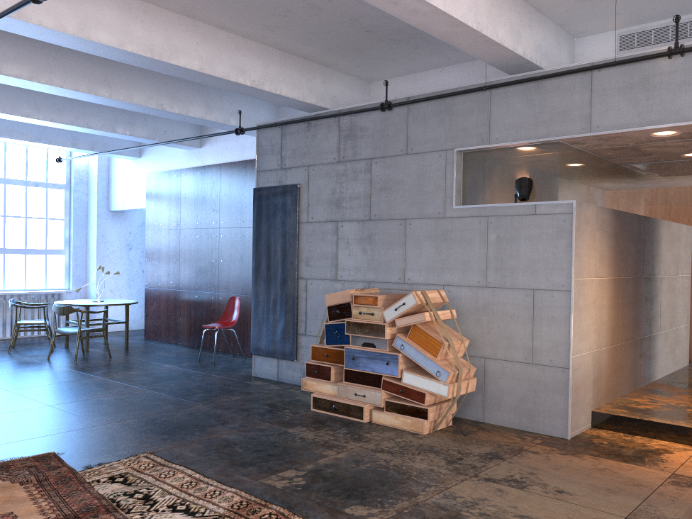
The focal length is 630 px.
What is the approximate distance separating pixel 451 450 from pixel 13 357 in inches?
295

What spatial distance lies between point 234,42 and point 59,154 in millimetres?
6774

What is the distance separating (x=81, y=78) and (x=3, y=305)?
246 inches

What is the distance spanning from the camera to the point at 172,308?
1155cm

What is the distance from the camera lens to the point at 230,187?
412 inches

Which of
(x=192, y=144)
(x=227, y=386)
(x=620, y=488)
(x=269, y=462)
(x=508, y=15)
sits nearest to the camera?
(x=620, y=488)

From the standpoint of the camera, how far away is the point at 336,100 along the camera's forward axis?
801 cm

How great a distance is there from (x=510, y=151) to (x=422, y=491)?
338 cm

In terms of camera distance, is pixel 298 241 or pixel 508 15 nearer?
pixel 508 15

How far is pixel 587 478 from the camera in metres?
4.51

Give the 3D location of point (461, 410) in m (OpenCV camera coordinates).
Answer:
(1.17, 1.52, 6.27)

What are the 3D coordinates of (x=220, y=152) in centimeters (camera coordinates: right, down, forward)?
(-210, -180, 1069)

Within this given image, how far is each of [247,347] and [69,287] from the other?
5.10m

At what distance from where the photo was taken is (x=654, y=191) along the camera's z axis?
9.63 meters

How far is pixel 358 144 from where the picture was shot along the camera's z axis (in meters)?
7.24

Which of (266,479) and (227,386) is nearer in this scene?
(266,479)

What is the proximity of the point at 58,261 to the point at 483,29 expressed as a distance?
34.8ft

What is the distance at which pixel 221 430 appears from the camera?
19.0 feet

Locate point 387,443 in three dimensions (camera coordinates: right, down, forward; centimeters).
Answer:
(36, 159, 537)

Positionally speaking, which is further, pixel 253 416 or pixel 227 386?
pixel 227 386

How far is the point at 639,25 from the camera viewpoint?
20.2 ft

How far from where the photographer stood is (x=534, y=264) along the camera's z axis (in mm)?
5763

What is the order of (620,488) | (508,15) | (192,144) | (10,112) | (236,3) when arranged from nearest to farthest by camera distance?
1. (620,488)
2. (508,15)
3. (236,3)
4. (10,112)
5. (192,144)
